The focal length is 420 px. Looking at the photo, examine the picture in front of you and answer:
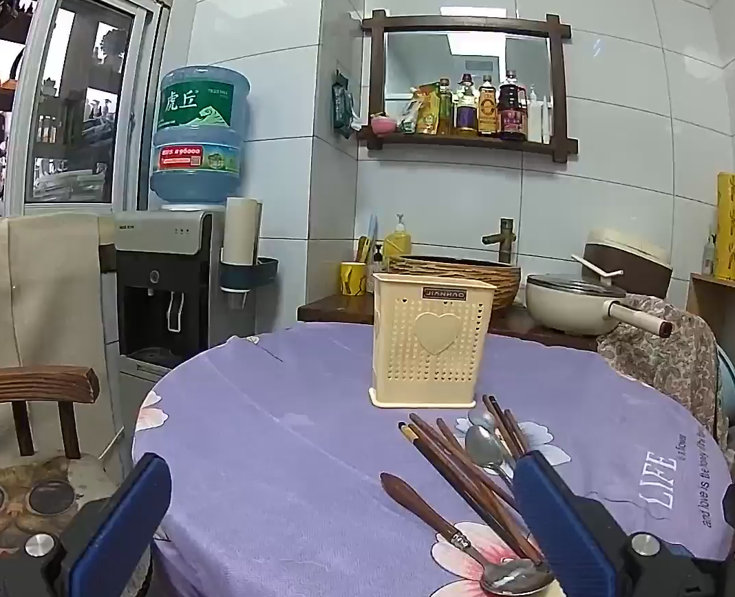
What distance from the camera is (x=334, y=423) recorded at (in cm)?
44.9

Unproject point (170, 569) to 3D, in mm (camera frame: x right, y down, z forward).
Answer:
(-159, 220, 266)

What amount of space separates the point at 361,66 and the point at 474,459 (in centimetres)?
151.2

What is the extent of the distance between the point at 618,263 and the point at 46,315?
1574 mm

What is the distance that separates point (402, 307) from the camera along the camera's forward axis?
1.591 ft

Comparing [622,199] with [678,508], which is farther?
[622,199]

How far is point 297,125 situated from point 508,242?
0.755 meters

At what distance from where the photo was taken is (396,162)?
1.491m

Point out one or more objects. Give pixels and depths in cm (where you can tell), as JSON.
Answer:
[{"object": "water dispenser", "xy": [165, 286]}, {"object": "bottle shelf", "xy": [468, 143], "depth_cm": 136.3}]

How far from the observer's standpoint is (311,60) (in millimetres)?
1109

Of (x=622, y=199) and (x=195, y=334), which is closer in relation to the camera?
(x=195, y=334)

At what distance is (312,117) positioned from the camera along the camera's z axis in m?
1.133

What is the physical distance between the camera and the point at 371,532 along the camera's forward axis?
0.271m

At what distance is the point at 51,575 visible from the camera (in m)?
0.050

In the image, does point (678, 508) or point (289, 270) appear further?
point (289, 270)

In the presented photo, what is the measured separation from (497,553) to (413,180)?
1377 millimetres

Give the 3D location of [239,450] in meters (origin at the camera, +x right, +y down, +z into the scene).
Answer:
(-0.122, 0.144, 0.372)

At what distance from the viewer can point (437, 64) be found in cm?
139.9
